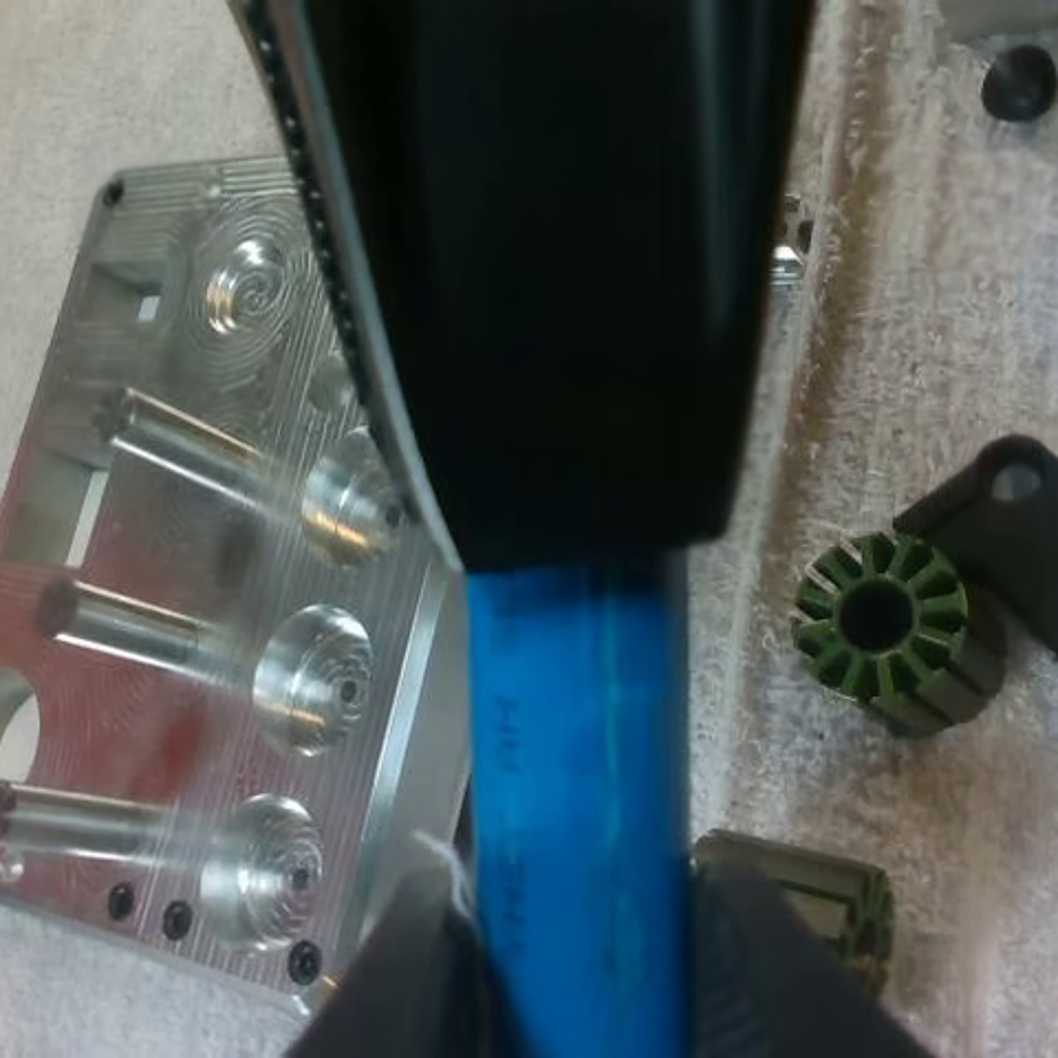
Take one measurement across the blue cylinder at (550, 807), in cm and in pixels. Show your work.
Physical size ≈ 1.3 cm
Endpoints: (474, 808), (685, 806)
Size in pixels = √((685 − 474)² + (808 − 806)²) = 211 px
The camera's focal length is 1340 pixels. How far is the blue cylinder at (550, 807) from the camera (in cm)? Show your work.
Distance from the camera = focal length × physical size / size in pixels = 1340 × 1.3 / 211 = 8.3 cm
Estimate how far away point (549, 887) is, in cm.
8.2
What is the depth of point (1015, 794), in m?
0.304
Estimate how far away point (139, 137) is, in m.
0.547
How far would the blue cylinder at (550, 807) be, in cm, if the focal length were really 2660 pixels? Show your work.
Distance from the camera = focal length × physical size / size in pixels = 2660 × 1.3 / 211 = 16.4 cm
